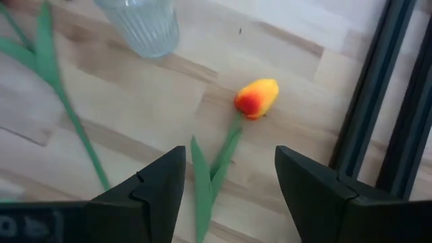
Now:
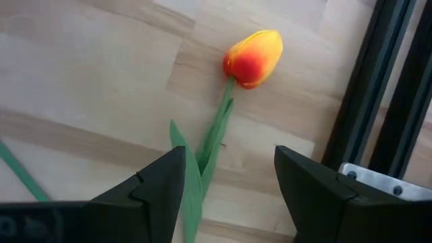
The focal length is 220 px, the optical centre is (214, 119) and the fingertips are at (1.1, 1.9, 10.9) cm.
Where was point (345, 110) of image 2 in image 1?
[340, 143]
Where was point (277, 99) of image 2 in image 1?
[277, 130]
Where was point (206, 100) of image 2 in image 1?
[222, 127]
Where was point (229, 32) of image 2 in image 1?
[243, 80]
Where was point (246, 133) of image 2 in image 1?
[252, 155]
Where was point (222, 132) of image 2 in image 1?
[231, 151]
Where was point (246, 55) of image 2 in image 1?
[248, 95]
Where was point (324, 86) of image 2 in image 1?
[321, 122]
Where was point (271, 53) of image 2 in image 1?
[268, 94]
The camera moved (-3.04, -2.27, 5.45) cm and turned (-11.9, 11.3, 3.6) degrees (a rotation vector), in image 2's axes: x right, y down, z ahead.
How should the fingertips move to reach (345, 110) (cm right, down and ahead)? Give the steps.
Match in image 1: (340, 143)
Lens distortion: small
Without the rotation = (340, 143) rotated by (11.9, -11.3, -3.6) degrees = (288, 91)
Disparity in x = 288 − 345 = -57 px
Pixels from centre = 288 − 214 = 74 px
Depth = (focal length × move right − pixels from centre × move ahead) ÷ disparity = (220 × (-3.04) − 74 × 5.45) ÷ (-57) = (-668.8 − 403.3) ÷ (-57) = -1072.1 ÷ (-57) = 18.8 cm
Right of the camera = (x − centre x) × depth ÷ focal length = (345 − 214) × 18.8 ÷ 220 = 11.2 cm
Down from the camera = (y − centre y) × depth ÷ focal length = (110 − 119) × 18.8 ÷ 220 = -0.8 cm
Offset = (right, down, depth) − fingertips = (11.2, -0.8, 18.8) − (1.1, 1.9, 10.9) = (10.1, -2.7, 7.9) cm
Would closing now pinch that exact spot? no
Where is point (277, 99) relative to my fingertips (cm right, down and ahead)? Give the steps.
Match in image 1: (277, 130)
Lens distortion: small
Without the rotation = (277, 130) rotated by (11.9, -11.3, -3.6) degrees = (232, 82)
Disparity in x = 232 − 277 = -45 px
Pixels from centre = 232 − 214 = 18 px
Depth = (focal length × move right − pixels from centre × move ahead) ÷ disparity = (220 × (-3.04) − 18 × 5.45) ÷ (-45) = (-668.8 − 98.1) ÷ (-45) = -766.9 ÷ (-45) = 17.0 cm
Right of the camera = (x − centre x) × depth ÷ focal length = (277 − 214) × 17.0 ÷ 220 = 4.9 cm
Down from the camera = (y − centre y) × depth ÷ focal length = (99 − 119) × 17.0 ÷ 220 = -1.5 cm
Offset = (right, down, depth) − fingertips = (4.9, -1.5, 17.0) − (1.1, 1.9, 10.9) = (3.8, -3.4, 6.1) cm
Would closing now pinch that exact spot? no
